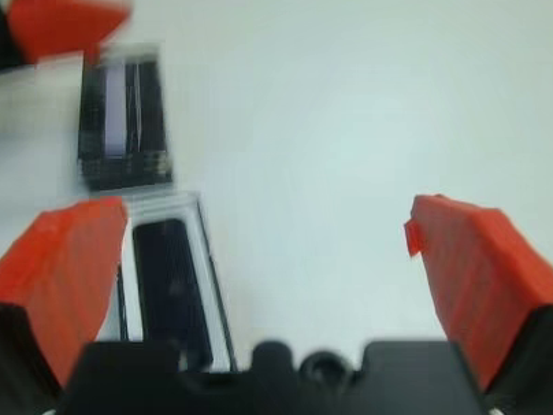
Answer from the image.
Where along the depth axis is point (32, 141), counting from the camera? (in mm) No need to be exact.
=> 278 millimetres.
whats closer to the camera point (100, 26) or point (282, 192)
=> Point (100, 26).
In this picture, how far from the camera is point (125, 170)? (in mm) No need to be exact.
=> 250 millimetres.
Which is closer: point (479, 43), point (475, 125)?
=> Point (475, 125).
Please tell me the depth of point (336, 123) as seen from the camera. (in mm) No need to be exact.
=> 321 millimetres.
In three-dimensional space, how far apart are point (336, 123) and point (32, 141)? (in mm) No need to be exact.
=> 216 millimetres.
